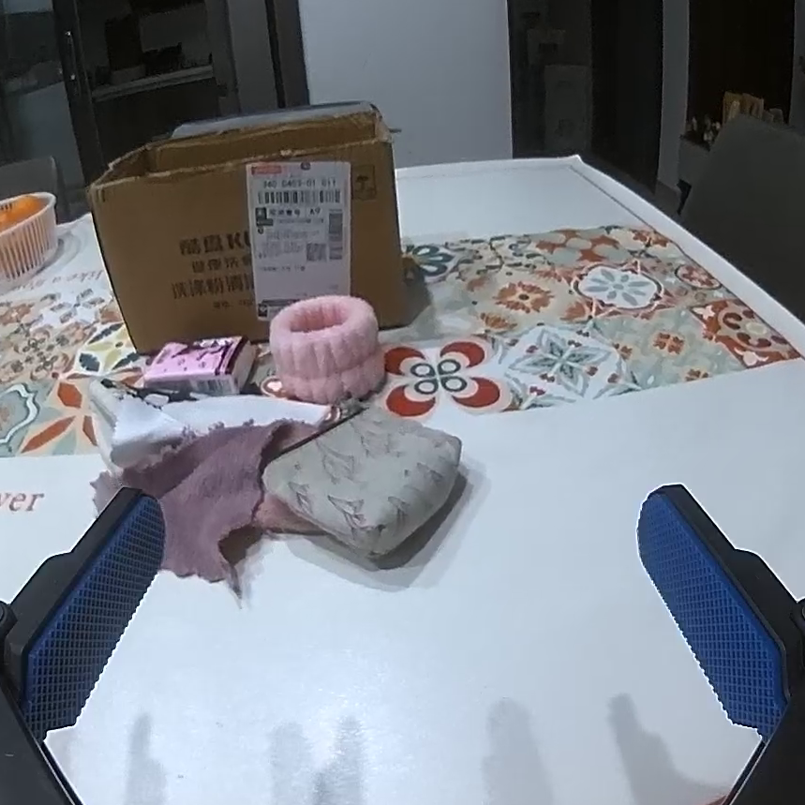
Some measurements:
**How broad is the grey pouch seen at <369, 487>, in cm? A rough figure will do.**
About 9 centimeters, judging by the image.

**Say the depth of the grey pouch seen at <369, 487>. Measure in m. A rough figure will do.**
Looks like 0.27 meters.

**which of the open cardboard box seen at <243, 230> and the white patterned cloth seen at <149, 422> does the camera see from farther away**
The open cardboard box, I'd say.

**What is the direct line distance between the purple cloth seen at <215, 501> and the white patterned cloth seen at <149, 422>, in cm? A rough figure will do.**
The distance is about 6 centimeters.

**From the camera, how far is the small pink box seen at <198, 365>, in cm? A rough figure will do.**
39 centimeters or so.

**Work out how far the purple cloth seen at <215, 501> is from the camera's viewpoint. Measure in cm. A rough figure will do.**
Close to 29 centimeters.

